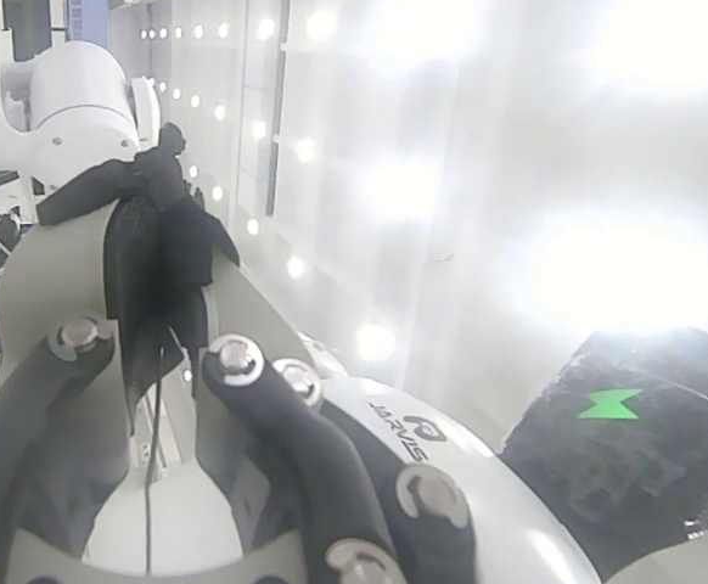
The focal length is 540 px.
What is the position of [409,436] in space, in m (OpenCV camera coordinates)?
(0.033, 0.115, 0.508)

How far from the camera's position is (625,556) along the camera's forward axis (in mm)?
619

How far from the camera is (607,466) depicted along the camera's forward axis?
0.611 m

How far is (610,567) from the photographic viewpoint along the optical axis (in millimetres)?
621

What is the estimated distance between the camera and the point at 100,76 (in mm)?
335

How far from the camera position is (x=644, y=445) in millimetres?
608

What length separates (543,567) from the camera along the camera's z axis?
0.493 metres

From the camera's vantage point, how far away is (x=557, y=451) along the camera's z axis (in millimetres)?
637

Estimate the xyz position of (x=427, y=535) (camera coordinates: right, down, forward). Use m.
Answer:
(0.007, 0.031, 0.082)

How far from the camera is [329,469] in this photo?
81 mm

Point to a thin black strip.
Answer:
[150,523]
